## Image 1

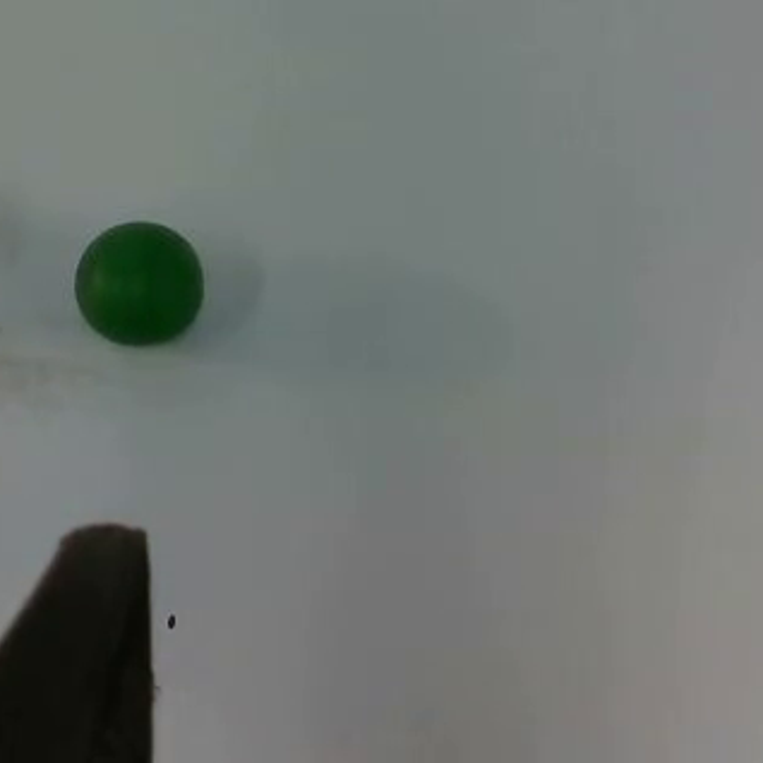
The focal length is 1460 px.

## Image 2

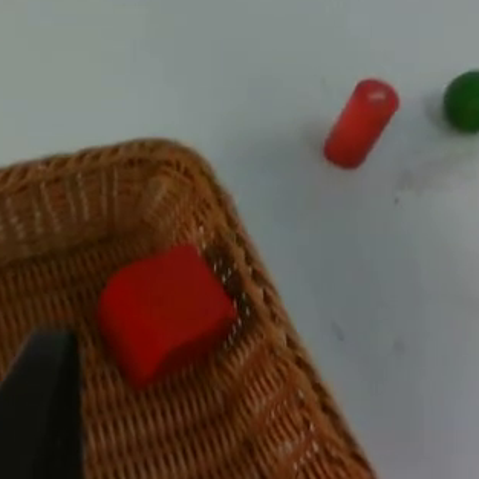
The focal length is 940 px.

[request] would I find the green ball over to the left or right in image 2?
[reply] right
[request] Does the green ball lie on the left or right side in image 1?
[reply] left
